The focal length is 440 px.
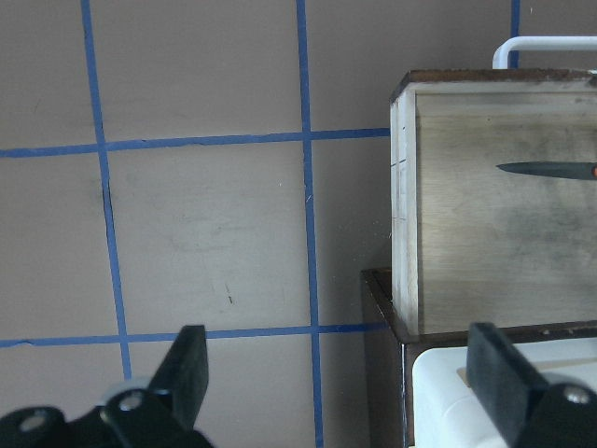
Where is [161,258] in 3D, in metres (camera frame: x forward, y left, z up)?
(0.526, 0.174, -0.043)

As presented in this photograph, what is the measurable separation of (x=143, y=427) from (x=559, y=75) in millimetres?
364

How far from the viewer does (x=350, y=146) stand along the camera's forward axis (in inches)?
19.99

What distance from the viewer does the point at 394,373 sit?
352 mm

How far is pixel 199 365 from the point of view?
5.28 inches

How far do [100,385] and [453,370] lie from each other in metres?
0.455

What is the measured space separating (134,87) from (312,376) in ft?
1.335

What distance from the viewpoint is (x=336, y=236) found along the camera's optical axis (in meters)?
0.523

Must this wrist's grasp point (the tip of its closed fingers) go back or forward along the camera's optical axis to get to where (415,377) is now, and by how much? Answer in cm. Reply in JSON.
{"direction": "forward", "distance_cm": 15.4}

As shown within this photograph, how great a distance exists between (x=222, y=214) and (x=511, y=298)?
1.055 ft

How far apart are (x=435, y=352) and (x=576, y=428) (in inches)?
9.49

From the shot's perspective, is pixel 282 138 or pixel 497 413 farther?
pixel 282 138

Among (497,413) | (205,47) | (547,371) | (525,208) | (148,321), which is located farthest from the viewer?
(148,321)

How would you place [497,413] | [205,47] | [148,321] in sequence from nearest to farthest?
1. [497,413]
2. [205,47]
3. [148,321]

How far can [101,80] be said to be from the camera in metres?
0.495

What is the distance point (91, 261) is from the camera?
0.526 metres

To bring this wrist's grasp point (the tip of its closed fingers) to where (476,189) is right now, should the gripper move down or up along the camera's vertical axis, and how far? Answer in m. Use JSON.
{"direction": "up", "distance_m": 0.070}

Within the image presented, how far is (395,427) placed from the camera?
0.362m

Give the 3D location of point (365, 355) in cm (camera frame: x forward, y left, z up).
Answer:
(54.4, -7.4, -16.5)

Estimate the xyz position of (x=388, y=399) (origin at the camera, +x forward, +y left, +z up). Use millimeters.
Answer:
(389, -73, -157)

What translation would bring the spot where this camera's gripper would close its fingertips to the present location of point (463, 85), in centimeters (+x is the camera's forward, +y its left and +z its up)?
(17.7, -11.0, 14.5)

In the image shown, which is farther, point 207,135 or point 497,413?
point 207,135

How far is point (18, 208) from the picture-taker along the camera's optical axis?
51.6 cm

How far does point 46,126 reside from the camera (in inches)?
19.77

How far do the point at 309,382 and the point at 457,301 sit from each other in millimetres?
238

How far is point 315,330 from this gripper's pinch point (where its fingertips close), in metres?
0.393

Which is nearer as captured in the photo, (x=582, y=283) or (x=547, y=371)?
(x=547, y=371)
